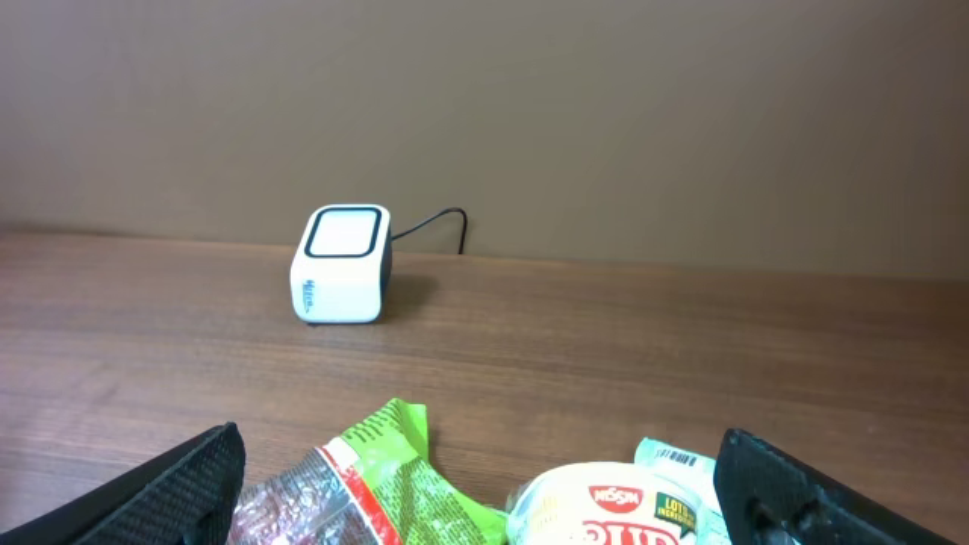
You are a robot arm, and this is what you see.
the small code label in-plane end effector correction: 12.2cm right, 15.2cm down.
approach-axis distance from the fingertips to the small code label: 14.8cm.
